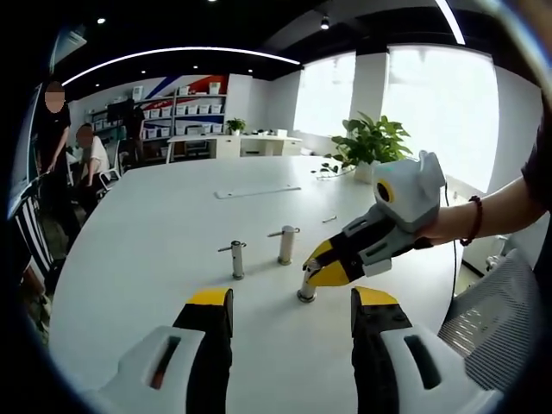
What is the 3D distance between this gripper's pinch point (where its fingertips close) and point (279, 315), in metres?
0.12

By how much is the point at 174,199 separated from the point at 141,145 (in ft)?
13.09

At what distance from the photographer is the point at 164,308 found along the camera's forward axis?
17.4 cm

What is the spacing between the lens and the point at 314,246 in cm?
34.8

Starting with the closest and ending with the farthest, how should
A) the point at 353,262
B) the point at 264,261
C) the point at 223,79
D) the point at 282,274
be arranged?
the point at 353,262
the point at 282,274
the point at 264,261
the point at 223,79

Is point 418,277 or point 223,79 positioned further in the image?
point 223,79

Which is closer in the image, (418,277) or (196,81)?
(418,277)

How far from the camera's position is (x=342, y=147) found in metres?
0.81

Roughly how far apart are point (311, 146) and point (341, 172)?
3007 mm

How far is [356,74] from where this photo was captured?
2328 mm

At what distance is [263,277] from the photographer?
263 mm

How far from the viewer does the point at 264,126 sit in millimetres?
5389

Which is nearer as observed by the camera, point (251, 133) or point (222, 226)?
point (222, 226)

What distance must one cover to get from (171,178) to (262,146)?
379.4 cm

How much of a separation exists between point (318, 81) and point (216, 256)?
4271 mm

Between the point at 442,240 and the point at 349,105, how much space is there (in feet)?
11.10

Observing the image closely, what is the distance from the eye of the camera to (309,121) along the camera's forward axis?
149.20 inches

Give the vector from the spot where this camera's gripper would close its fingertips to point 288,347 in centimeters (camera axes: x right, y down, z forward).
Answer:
(-0.3, 9.5, 4.8)

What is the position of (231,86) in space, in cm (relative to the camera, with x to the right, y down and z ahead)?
(-168.0, -369.7, 436.7)

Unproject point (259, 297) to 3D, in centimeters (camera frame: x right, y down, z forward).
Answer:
(-3.9, 11.8, 22.7)

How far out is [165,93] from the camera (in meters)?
3.58

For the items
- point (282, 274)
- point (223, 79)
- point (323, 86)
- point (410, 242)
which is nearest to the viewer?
point (410, 242)

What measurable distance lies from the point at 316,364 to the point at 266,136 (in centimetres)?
357.7

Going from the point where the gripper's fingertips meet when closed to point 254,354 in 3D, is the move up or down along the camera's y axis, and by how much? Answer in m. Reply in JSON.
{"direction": "down", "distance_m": 0.097}

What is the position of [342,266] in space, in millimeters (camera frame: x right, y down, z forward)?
(61, 62, 190)

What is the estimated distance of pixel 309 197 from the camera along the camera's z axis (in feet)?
1.92

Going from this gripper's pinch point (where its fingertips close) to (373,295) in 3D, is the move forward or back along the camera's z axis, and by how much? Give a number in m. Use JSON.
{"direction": "back", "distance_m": 0.026}
